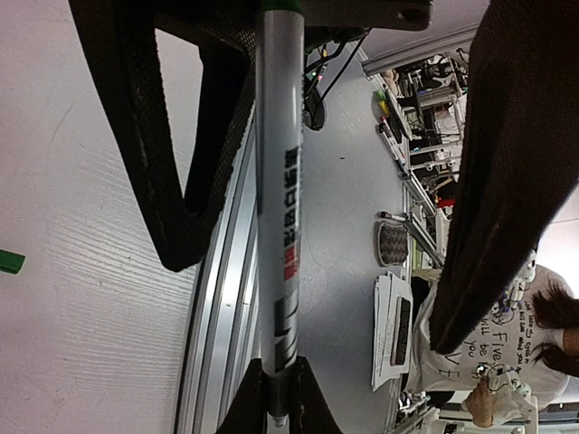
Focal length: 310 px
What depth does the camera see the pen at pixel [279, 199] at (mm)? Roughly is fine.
63

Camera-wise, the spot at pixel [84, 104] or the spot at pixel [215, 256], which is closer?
spot at pixel [84, 104]

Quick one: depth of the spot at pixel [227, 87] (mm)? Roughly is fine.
91

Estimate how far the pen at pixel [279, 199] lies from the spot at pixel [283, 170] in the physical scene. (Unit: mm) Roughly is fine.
6

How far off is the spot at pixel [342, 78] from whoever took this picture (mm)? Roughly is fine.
564

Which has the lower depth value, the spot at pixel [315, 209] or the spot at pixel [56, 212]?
spot at pixel [56, 212]

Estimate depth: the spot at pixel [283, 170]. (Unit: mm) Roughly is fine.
61

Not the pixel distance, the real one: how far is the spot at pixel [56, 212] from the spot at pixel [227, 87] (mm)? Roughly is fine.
186

